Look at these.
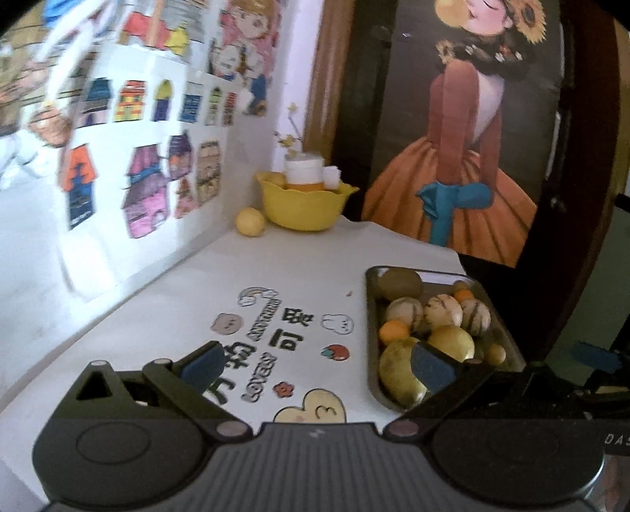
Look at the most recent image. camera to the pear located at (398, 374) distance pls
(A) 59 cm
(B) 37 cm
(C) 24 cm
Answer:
C
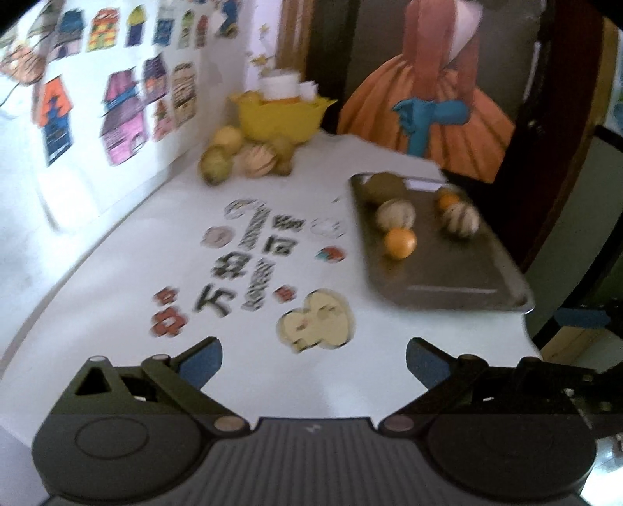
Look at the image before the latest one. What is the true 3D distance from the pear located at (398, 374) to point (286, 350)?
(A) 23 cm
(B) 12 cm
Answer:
B
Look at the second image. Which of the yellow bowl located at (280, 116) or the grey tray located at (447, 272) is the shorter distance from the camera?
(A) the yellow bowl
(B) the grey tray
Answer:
B
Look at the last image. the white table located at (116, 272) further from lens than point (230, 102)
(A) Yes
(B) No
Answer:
B
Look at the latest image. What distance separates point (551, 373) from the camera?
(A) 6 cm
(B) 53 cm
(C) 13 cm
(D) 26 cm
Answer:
A
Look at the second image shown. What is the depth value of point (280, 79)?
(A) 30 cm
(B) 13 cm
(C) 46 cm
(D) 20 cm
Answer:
C
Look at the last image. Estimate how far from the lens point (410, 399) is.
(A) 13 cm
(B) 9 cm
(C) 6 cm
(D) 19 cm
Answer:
D
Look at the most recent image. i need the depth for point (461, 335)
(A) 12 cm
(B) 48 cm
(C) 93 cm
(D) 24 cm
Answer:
D
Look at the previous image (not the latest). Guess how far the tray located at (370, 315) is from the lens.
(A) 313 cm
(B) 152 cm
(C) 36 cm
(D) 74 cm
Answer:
C
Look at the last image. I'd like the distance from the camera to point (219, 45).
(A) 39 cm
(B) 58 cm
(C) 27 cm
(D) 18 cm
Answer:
A
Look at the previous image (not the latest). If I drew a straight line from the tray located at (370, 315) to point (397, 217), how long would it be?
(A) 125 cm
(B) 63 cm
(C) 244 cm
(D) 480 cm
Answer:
B
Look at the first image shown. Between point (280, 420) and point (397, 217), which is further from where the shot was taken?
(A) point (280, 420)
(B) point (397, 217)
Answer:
B
